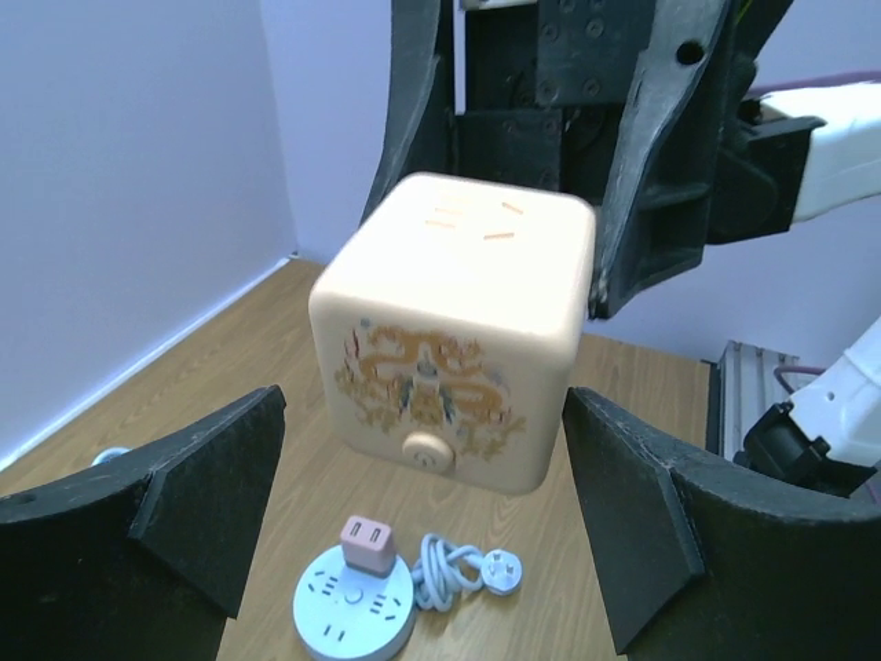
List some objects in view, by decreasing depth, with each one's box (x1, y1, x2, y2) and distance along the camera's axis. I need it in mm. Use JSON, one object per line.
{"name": "small white object", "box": [480, 549, 523, 596], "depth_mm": 474}
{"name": "coiled white cable", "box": [412, 533, 522, 611], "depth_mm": 451}
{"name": "white round power strip", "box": [292, 545, 416, 661], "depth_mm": 439}
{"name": "pink cube plug", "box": [340, 515, 396, 577], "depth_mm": 437}
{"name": "small white object", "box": [402, 431, 454, 474], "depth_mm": 127}
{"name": "small white object", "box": [308, 174, 596, 494], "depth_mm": 105}

